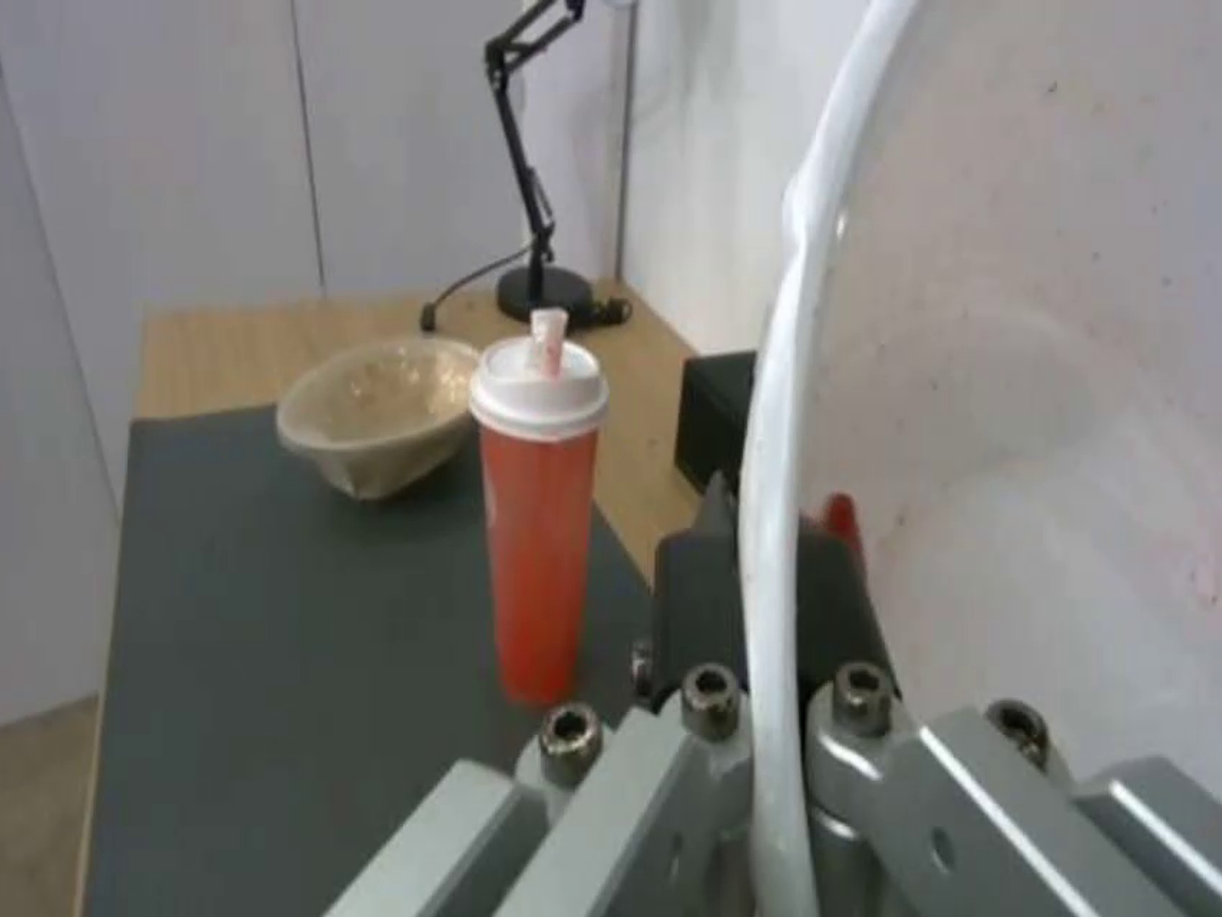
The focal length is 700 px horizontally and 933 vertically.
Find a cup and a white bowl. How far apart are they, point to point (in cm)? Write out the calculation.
Cup: at (537, 418), depth ~ 41.4 cm
White bowl: at (379, 414), depth ~ 71.1 cm
Difference across the image ~ 22.6 cm
Depth difference = 71.1 - 41.4 = 29.7 cm
Distance = sqrt(difference across the image**2 + depth difference**2) = sqrt(22.6**2 + 29.7**2) = 37.3 cm
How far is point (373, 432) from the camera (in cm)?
70.0
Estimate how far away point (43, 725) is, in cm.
136.4
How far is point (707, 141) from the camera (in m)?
0.952
